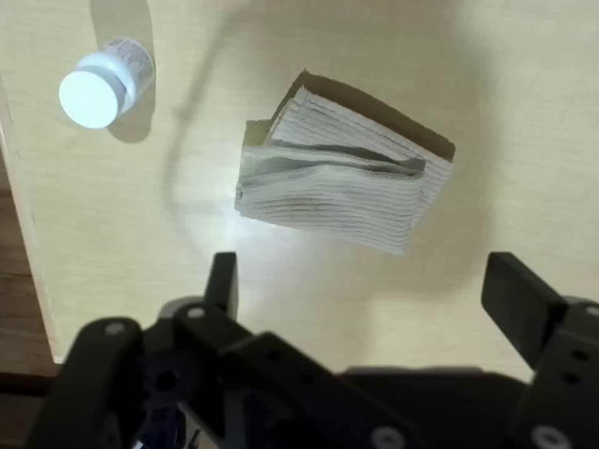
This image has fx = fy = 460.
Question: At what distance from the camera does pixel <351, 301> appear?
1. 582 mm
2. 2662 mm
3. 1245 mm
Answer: 1

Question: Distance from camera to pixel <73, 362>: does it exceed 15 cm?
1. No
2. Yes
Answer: 1

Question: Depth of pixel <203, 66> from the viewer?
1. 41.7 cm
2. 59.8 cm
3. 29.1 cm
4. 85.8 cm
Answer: 1

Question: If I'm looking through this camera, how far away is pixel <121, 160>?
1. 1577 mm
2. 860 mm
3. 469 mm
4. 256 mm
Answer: 3

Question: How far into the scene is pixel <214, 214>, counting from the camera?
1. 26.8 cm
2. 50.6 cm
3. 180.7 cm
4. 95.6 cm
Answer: 2

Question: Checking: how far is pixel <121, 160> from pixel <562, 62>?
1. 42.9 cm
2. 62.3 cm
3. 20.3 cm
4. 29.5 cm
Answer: 1

